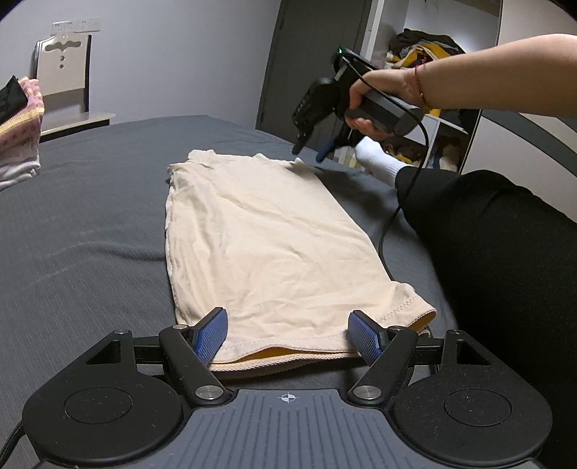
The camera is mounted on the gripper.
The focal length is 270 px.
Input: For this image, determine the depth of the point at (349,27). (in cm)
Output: 176.3 cm.
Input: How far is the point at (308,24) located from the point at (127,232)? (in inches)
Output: 106.6 in.
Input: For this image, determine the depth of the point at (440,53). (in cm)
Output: 143.2 cm.
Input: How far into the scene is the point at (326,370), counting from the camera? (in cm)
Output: 13.9 cm.
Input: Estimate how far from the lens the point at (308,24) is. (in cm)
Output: 184.6 cm.
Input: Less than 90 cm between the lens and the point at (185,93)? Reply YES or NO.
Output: NO.
